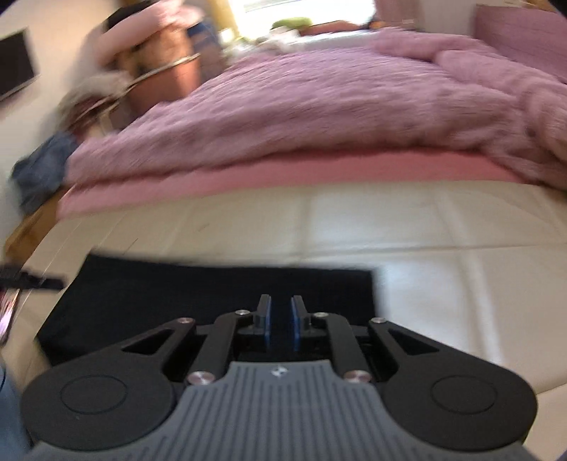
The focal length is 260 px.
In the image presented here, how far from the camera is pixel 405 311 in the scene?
214 millimetres

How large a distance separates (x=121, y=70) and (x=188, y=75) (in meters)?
0.544

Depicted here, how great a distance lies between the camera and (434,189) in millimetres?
325

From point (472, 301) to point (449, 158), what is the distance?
271 millimetres

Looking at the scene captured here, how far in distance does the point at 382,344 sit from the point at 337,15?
2725 millimetres

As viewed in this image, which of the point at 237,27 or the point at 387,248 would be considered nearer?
the point at 387,248

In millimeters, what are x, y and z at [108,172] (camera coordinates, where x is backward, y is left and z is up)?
(-541, 429, 163)

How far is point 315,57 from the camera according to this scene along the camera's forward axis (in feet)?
4.193

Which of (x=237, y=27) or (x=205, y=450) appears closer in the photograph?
(x=205, y=450)

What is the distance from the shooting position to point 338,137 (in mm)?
403

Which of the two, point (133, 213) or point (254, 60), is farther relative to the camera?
point (254, 60)

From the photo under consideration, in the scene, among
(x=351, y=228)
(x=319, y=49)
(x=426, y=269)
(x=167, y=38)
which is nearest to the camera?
(x=426, y=269)

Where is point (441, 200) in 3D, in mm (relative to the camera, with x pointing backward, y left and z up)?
(-305, -214, 50)

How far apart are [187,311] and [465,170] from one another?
0.440 meters

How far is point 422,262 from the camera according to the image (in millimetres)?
246

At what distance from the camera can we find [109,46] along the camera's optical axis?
1201mm

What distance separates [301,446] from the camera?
3.6 cm

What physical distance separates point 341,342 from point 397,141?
0.414m

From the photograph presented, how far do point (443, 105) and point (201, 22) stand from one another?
206.7cm

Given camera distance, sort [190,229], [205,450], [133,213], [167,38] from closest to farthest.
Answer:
[205,450] → [190,229] → [133,213] → [167,38]

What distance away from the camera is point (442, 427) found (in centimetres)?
3.5

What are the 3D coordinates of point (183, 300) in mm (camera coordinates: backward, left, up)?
(-267, 107, -67)

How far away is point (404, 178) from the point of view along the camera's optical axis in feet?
1.179
